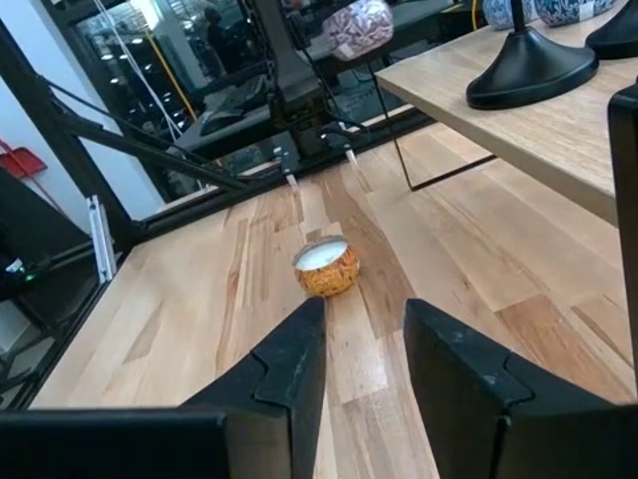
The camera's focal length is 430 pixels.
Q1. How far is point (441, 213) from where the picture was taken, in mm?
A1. 463mm.

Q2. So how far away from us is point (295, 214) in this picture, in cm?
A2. 61.6cm.

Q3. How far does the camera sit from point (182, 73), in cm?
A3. 359.3cm.

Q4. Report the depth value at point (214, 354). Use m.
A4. 0.403m.

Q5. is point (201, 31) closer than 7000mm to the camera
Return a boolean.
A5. True

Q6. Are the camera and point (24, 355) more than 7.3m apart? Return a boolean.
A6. False

